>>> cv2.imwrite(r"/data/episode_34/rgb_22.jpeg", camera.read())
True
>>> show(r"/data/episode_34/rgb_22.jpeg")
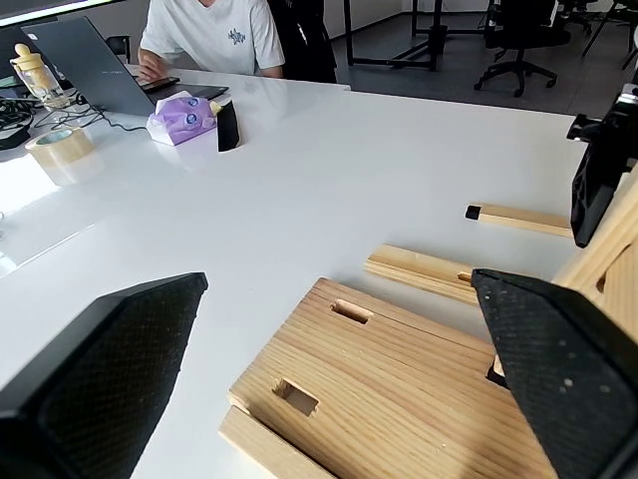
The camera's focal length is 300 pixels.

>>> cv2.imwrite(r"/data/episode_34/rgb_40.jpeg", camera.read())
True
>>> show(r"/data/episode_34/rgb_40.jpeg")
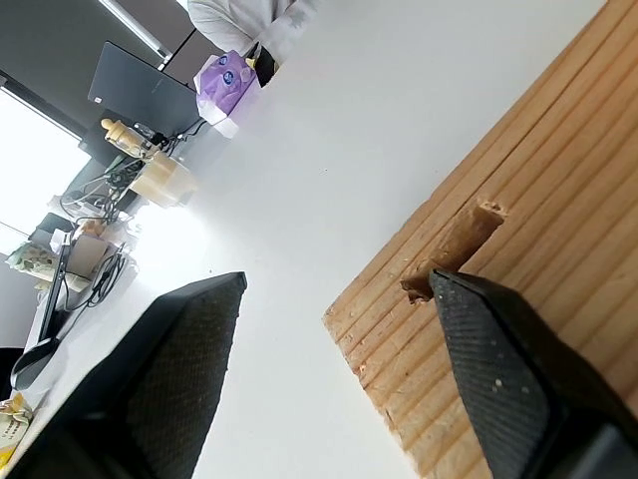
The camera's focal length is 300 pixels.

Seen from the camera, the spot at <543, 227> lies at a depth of 9.0 centimetres.
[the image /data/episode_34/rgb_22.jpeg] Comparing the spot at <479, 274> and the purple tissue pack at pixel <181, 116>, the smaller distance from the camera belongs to the spot at <479, 274>.
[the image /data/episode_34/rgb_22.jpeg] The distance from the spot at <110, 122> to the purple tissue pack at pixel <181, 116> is 35.2 centimetres.
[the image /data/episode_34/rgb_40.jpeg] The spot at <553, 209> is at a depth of 9.0 centimetres.
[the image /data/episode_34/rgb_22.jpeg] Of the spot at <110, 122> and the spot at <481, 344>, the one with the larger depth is the spot at <110, 122>.
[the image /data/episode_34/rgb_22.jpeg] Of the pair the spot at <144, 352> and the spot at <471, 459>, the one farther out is the spot at <471, 459>.
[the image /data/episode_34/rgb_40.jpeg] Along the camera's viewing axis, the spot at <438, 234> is 11.0 centimetres out.
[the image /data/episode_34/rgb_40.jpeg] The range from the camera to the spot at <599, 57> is 9.9 centimetres.
